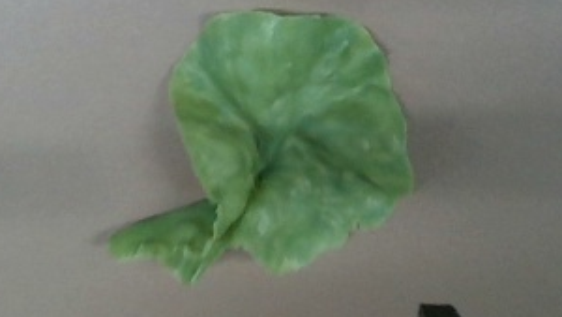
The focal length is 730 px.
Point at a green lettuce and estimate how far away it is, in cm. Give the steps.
Position in the image: (291, 122)
Opposite edges: (247, 252), (334, 18)
Size in pixels = sqrt((334 - 247)**2 + (252 - 18)**2) = 250 px
Actual size ~ 10.1 cm
Depth = focal length * actual size / size in pixels = 730 * 10.1 / 250 = 29.5 cm
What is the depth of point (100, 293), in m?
0.33
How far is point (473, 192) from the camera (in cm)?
32.5
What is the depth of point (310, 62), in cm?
29.8
